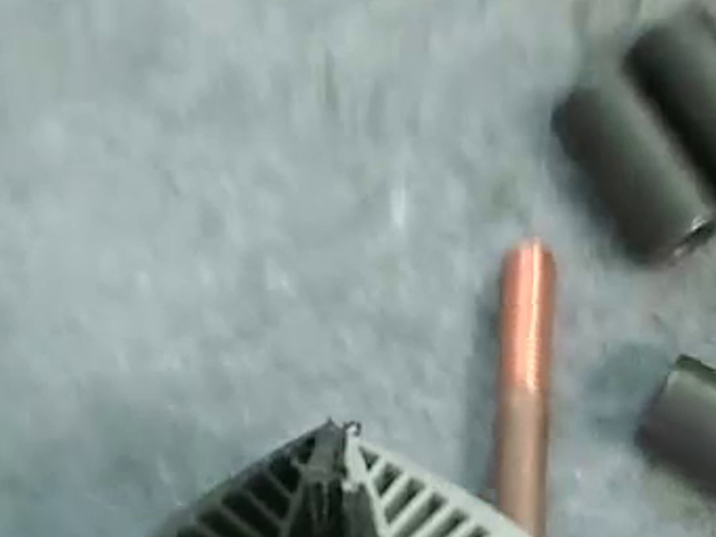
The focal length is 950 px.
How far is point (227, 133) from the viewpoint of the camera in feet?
0.66

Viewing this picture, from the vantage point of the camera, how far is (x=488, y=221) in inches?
7.22

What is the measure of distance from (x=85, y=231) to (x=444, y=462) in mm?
89

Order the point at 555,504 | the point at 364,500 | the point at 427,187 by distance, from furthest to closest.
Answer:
the point at 427,187 > the point at 555,504 > the point at 364,500

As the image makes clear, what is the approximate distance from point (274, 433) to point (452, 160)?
6.4 centimetres

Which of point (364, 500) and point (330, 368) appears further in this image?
point (330, 368)

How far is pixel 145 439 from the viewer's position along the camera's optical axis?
7.26 inches

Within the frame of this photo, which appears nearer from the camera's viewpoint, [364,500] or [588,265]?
[364,500]

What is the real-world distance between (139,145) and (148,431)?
2.38 inches

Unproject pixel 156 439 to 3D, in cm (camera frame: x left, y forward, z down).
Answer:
(3.9, 18.4, 3.3)

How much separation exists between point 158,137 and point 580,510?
11.4 centimetres

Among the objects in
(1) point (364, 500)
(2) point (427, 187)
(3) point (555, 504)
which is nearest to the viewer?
(1) point (364, 500)

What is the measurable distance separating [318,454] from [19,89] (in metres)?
0.13

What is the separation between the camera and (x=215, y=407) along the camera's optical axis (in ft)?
0.60

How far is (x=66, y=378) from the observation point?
0.628ft

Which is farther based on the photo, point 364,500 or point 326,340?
point 326,340

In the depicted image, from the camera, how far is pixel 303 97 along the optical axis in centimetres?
19.9

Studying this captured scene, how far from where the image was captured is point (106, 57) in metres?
0.21

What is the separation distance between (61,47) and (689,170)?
0.446 ft

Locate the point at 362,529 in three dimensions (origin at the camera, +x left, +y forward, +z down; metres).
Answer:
(0.000, 0.112, 0.031)

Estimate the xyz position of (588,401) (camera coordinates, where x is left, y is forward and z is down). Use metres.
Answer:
(-0.042, 0.170, 0.024)

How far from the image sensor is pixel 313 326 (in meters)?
0.18

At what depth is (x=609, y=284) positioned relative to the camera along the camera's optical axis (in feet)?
0.57
